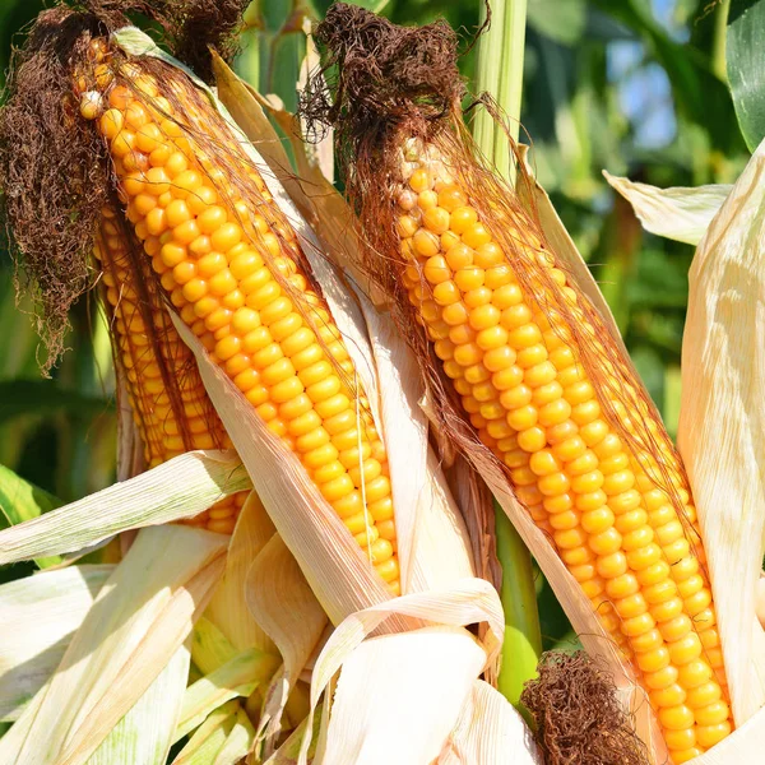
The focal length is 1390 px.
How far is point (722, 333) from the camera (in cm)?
39.7
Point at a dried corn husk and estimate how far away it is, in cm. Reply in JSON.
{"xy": [672, 207], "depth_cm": 45.4}
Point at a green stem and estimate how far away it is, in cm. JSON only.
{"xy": [518, 611], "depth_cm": 40.6}
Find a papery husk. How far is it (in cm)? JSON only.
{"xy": [385, 352], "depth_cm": 40.3}
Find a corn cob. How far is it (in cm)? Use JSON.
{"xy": [568, 443], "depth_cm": 38.3}
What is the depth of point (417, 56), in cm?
36.8
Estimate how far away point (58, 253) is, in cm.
38.4
